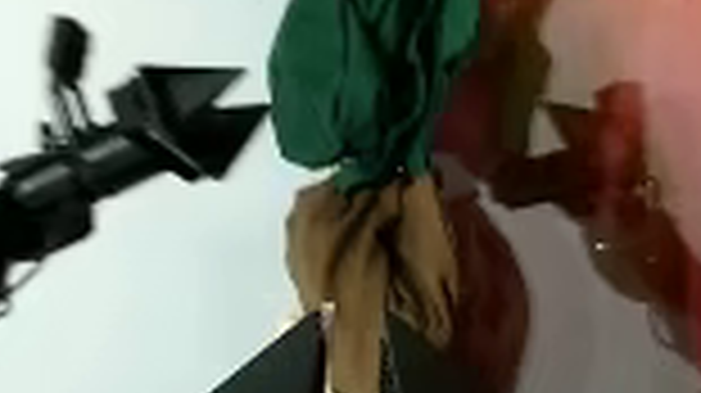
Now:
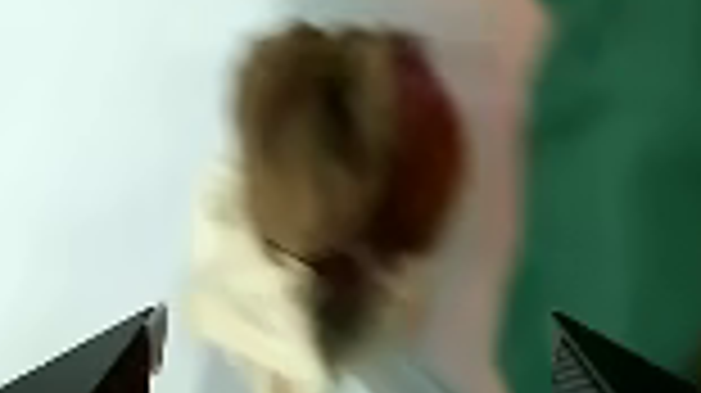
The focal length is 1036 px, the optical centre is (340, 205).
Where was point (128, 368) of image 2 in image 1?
on the gripper
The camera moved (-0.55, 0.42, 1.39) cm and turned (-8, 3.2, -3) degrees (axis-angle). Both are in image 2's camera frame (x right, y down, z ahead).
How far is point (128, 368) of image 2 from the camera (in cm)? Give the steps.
In image 1: it moves with the camera, so can't triangulate
Depth ≈ 14.9 cm
